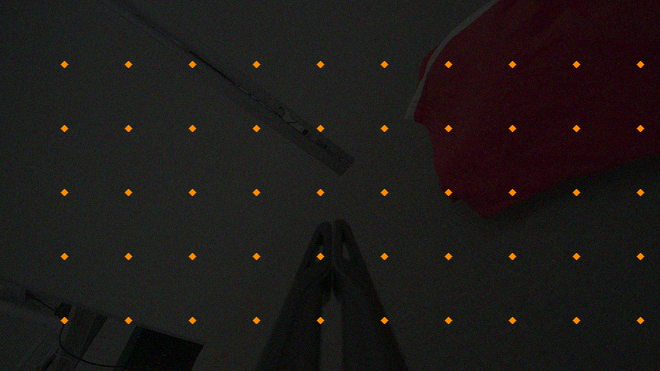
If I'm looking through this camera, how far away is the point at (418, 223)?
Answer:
It's 22.2 centimetres away.
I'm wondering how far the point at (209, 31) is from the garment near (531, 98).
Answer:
About 72.3 centimetres, straight-line.
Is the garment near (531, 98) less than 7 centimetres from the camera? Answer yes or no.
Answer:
no
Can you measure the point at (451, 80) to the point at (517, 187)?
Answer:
approx 10.4 centimetres
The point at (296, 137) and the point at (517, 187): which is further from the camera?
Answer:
My answer is the point at (296, 137).
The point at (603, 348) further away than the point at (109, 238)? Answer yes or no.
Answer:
no
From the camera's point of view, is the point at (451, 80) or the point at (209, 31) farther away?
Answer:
Probably the point at (209, 31).
